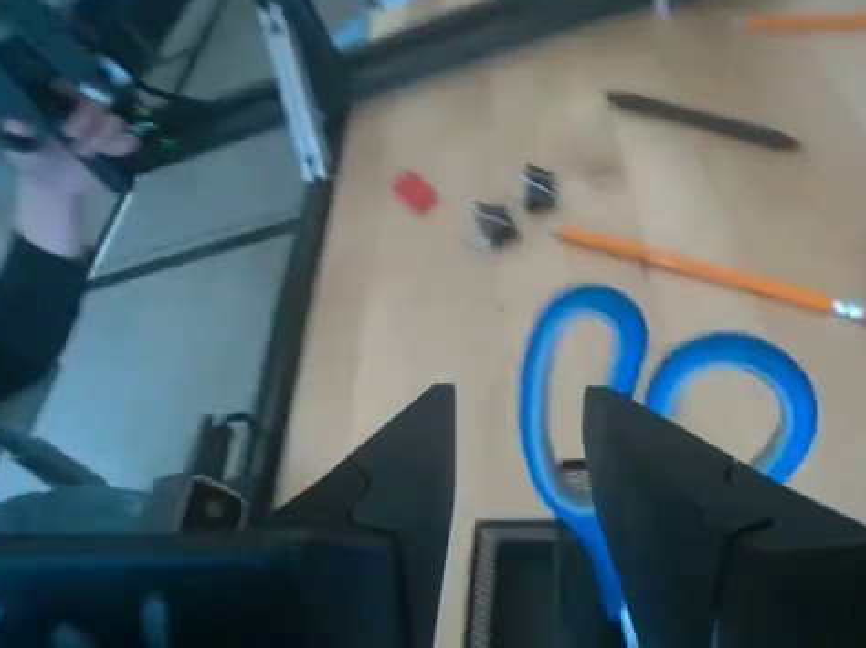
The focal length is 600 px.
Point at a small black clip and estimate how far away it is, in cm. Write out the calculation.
Location: (538, 176)
Opposite edges: (538, 167), (538, 212)
Apparent size = 212 - 167 = 45 px
True size ≈ 3.2 cm
Distance = focal length · true size / apparent size = 600 · 3.2 / 45 = 42.7 cm
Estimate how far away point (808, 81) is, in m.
0.397
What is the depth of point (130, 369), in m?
1.708
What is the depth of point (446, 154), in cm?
48.3
